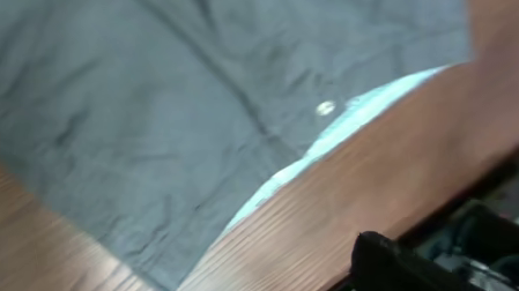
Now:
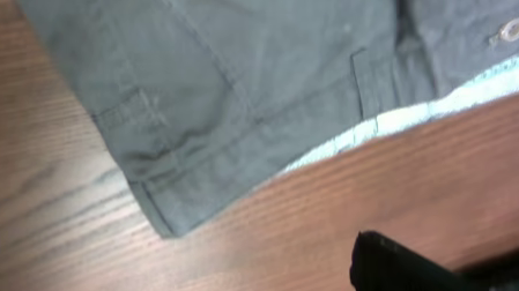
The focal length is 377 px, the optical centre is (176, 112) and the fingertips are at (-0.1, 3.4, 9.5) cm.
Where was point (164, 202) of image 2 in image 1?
[156, 274]
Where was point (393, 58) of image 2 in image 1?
[264, 144]
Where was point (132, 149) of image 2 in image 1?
[126, 251]
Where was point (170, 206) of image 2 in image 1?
[160, 275]
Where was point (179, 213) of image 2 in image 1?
[168, 277]
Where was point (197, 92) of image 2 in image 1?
[152, 206]
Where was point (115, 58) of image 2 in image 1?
[99, 207]
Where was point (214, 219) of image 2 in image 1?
[194, 272]
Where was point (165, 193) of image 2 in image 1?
[155, 269]
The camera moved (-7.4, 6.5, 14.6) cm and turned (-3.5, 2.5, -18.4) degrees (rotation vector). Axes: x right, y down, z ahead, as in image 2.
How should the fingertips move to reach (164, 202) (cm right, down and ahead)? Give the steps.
Match in image 1: (156, 274)
Lens distortion: small
Corrected for the turn = (156, 274) rotated by (3.5, -2.5, 18.4) degrees = (95, 232)
Disparity in x = 95 - 164 = -69 px
Pixels from centre = 95 - 176 = -81 px
Depth = (focal length * move right - pixels from centre * move ahead) / disparity = (377 * (-7.4) - (-81) * 14.6) / (-69) = (-2789.8 - (-1182.6)) / (-69) = -1607.2 / (-69) = 23.3 cm
Right of the camera = (x - centre x) * depth / focal length = (164 - 176) * 23.3 / 377 = -0.7 cm
Down from the camera = (y - centre y) * depth / focal length = (202 - 112) * 23.3 / 377 = 5.6 cm
Offset = (right, down, depth) - fingertips = (-0.7, 5.6, 23.3) - (-0.1, 3.4, 9.5) = (-0.6, 2.2, 13.8) cm
Would the fingertips close on that exact spot? no
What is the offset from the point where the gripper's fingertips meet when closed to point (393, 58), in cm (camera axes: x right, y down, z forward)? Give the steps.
Match in image 1: (264, 144)
Lens distortion: small
Corrected for the turn = (264, 144) rotated by (3.5, -2.5, 18.4) degrees = (236, 144)
Disparity in x = 236 - 393 = -157 px
Pixels from centre = 236 - 176 = 60 px
Depth = (focal length * move right - pixels from centre * move ahead) / disparity = (377 * (-7.4) - 60 * 14.6) / (-157) = (-2789.8 - 876) / (-157) = -3665.8 / (-157) = 23.3 cm
Right of the camera = (x - centre x) * depth / focal length = (393 - 176) * 23.3 / 377 = 13.4 cm
Down from the camera = (y - centre y) * depth / focal length = (58 - 112) * 23.3 / 377 = -3.3 cm
Offset = (right, down, depth) - fingertips = (13.4, -3.3, 23.3) - (-0.1, 3.4, 9.5) = (13.5, -6.7, 13.8) cm
Would the fingertips close on that exact spot? no
